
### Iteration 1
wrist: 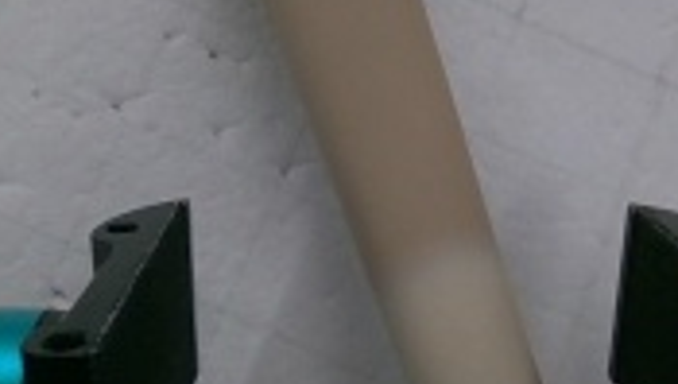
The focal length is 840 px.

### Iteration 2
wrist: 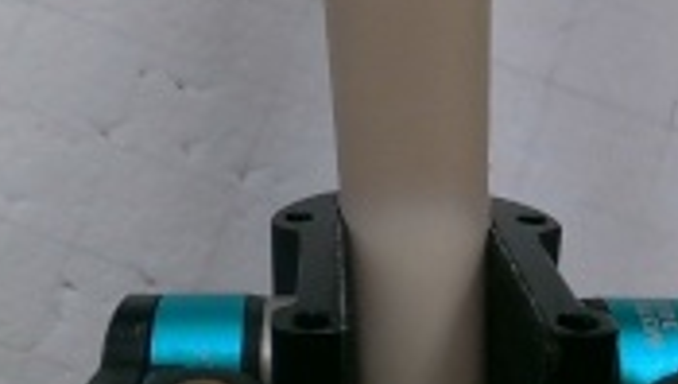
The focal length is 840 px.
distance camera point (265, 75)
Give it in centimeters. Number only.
15
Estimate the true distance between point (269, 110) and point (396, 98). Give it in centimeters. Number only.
8
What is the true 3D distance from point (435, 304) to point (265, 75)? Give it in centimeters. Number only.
9
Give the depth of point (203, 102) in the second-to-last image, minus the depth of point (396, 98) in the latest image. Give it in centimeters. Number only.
4
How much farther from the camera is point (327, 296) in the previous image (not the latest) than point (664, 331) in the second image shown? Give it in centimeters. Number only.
5
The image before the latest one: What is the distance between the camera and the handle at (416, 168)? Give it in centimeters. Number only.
9
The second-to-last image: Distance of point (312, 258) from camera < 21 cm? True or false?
true
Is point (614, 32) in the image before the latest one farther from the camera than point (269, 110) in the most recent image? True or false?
false
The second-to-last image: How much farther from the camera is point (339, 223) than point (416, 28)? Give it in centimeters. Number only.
3
